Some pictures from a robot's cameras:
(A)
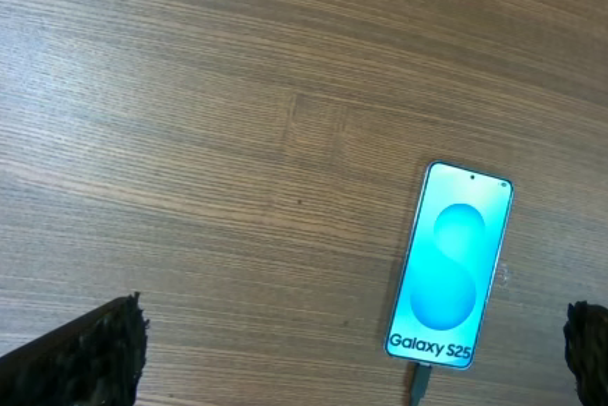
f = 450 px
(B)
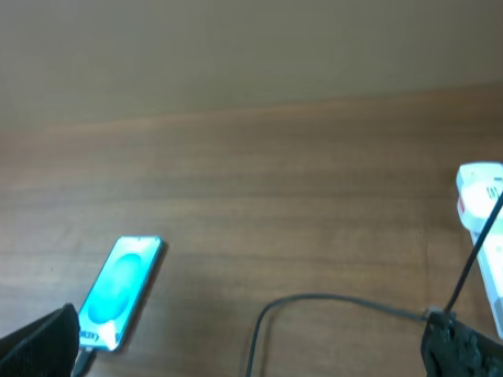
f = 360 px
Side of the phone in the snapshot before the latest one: right.
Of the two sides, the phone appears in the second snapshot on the left.
